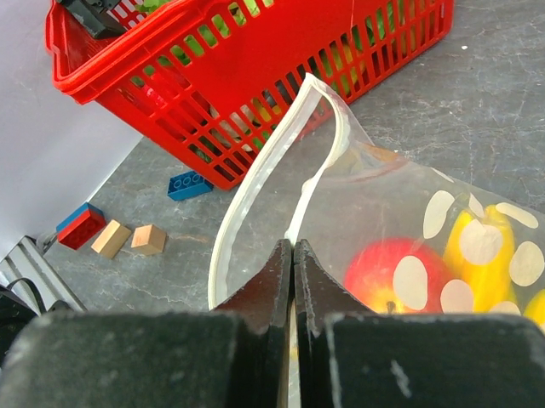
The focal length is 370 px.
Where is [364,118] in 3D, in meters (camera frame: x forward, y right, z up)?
(0.473, 0.120, 0.112)

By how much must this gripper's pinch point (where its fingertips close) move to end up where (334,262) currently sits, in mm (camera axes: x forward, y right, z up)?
(19, 20, -10)

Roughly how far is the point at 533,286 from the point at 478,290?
5.6cm

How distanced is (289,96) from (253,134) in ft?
0.203

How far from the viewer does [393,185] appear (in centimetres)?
19.8

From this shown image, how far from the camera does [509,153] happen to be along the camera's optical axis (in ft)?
1.183

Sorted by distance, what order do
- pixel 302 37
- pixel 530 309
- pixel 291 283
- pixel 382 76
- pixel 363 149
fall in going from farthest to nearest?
pixel 382 76 > pixel 302 37 > pixel 530 309 > pixel 363 149 > pixel 291 283

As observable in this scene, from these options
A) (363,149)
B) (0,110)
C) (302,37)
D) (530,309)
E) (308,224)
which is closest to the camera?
(308,224)

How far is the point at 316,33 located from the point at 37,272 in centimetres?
55.9

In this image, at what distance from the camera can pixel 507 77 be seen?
406mm

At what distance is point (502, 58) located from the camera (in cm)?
42.3

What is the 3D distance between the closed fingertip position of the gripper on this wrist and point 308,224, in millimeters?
11

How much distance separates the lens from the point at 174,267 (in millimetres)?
488

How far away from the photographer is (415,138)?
421 millimetres

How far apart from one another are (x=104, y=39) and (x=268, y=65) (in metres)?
0.243

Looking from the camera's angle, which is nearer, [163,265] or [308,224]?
[308,224]

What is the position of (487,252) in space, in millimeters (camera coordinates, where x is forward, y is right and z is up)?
(224, 137, -31)

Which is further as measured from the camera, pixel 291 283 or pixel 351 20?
pixel 351 20

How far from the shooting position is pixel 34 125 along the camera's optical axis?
635 mm

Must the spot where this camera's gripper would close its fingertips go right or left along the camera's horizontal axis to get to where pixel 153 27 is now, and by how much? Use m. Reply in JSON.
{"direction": "left", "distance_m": 0.105}

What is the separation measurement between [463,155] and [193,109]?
290mm

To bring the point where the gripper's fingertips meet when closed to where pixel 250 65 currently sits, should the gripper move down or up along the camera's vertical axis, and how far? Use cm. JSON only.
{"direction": "up", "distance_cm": 15.9}

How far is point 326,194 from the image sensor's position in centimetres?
15.6

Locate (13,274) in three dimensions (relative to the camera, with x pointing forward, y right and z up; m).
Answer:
(0.639, -0.431, -0.117)

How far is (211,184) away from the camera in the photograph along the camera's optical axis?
0.528 metres

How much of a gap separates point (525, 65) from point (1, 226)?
824mm

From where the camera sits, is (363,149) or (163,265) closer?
(363,149)
